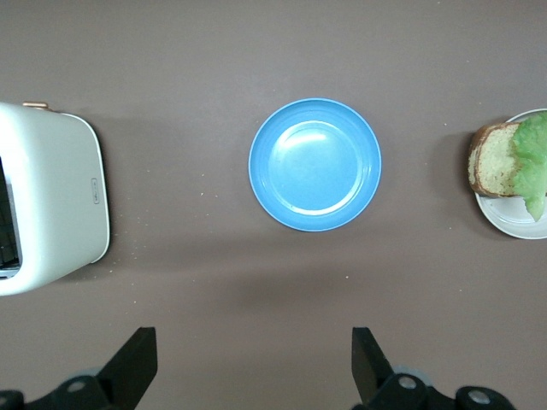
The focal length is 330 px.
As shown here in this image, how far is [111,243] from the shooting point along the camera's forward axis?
53.5cm

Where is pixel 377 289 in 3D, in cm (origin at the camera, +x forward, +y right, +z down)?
(54.8, 16.7, 13.5)

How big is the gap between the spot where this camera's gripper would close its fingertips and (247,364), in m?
0.451

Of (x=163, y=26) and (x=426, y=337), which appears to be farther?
(x=426, y=337)

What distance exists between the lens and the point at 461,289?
548mm

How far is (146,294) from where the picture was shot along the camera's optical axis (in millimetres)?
547

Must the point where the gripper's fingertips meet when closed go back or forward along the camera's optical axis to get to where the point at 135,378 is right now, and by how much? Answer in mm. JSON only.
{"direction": "back", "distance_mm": 37}

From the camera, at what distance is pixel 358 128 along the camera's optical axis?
1.623ft

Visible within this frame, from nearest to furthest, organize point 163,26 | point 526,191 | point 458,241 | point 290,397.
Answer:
1. point 526,191
2. point 163,26
3. point 458,241
4. point 290,397

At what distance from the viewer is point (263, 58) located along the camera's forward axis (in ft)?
1.631

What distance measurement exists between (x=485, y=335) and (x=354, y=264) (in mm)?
261

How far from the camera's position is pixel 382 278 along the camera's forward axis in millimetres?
545

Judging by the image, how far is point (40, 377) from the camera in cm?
56.7

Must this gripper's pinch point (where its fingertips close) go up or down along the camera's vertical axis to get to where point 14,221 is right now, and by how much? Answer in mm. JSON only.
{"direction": "up", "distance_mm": 48}

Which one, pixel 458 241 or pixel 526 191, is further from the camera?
pixel 458 241

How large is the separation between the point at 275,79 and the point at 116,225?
1.122 ft

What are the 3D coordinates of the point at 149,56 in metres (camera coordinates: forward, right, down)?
(0.496, -0.192, -0.229)

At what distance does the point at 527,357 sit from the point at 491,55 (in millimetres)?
505

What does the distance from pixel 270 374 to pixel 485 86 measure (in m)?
0.581

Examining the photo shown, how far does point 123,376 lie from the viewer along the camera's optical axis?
0.118 m

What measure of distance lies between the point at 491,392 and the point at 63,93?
0.607 m

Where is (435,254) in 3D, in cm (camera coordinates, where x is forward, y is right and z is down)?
(54.0, 26.1, 7.5)

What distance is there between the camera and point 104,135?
51.1cm

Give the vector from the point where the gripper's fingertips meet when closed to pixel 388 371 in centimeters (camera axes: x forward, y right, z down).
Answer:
(-4.9, 5.0, -0.5)

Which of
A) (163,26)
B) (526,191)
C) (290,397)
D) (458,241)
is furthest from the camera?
(290,397)

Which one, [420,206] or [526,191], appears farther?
[420,206]

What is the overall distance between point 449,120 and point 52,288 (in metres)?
0.696
